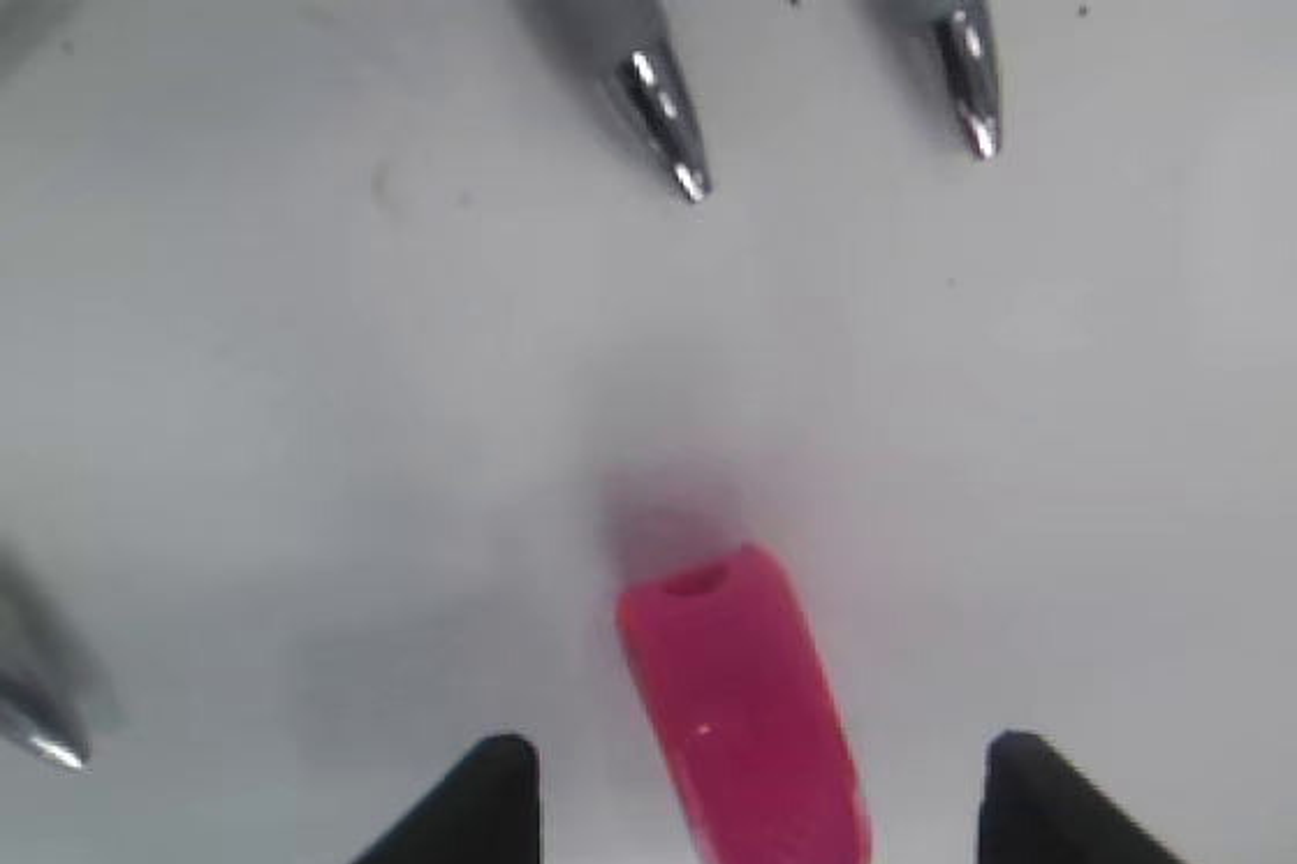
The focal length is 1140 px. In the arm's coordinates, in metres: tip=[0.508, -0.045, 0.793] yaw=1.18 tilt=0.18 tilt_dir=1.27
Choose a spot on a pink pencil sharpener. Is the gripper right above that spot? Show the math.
Pink pencil sharpener: at (746, 730)
Spot straight below the gripper: (765, 817)
Gap right in the picture ≈ -0.001 m
Gap up in the picture ≈ 0.011 m
Picture right, in the arm's axes = (cos(yaw), sin(yaw)) = (cos(1.18), sin(1.18)) = (0.381, 0.925)
Picture up, in the arm's axes = (-sin(yaw), cos(yaw)) = (-0.925, 0.381)
Move = gap right * picture right + gap up * picture up = -0.001 * (0.381, 0.925) + 0.011 * (-0.925, 0.381) = (-0.011, 0.003) m
Target = tip + move = (0.508, -0.045) + (-0.011, 0.003) = (0.497, -0.042) m
Length of the move = sqrt((-0.011)^2 + 0.003^2) = 0.011 m
Lined up (within 0.02 m)? 0.011 < 0.02, so yes
